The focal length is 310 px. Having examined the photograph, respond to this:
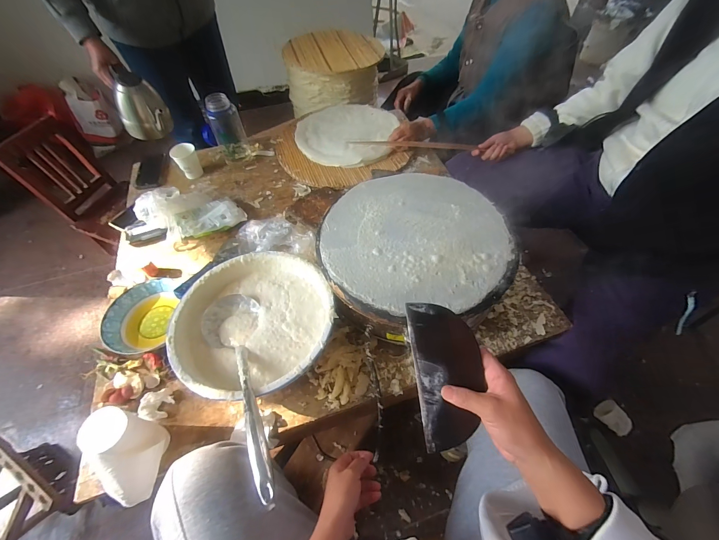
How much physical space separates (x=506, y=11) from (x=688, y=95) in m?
0.641

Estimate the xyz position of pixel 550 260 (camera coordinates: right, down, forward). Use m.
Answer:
(0.758, -0.037, 1.239)

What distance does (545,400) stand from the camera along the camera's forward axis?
0.525 m

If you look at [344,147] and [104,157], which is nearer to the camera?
[344,147]

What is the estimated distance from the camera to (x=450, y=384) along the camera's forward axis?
0.364m

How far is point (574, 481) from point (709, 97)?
2.195ft

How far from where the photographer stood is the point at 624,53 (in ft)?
2.247

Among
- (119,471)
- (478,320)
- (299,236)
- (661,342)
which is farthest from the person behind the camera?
(661,342)

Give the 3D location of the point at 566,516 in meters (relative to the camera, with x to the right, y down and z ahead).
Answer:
(0.194, 0.231, 0.294)

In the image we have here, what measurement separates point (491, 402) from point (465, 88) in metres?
1.176

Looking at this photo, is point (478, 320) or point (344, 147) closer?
point (478, 320)

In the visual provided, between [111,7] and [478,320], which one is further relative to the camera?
[111,7]

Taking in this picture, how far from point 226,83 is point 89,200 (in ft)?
2.249

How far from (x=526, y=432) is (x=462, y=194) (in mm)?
478

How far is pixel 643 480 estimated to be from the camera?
32.92 inches

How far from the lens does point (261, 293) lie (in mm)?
640

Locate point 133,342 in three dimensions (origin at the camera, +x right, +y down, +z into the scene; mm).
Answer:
(-461, 147, 638)

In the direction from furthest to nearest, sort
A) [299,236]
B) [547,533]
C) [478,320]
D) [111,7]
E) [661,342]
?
[661,342] > [111,7] > [299,236] > [478,320] > [547,533]

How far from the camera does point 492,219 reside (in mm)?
611

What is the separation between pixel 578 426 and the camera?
0.938 meters

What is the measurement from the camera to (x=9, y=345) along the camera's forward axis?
116.4cm

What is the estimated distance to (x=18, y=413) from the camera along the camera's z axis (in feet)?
3.366

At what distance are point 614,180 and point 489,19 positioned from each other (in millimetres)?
707
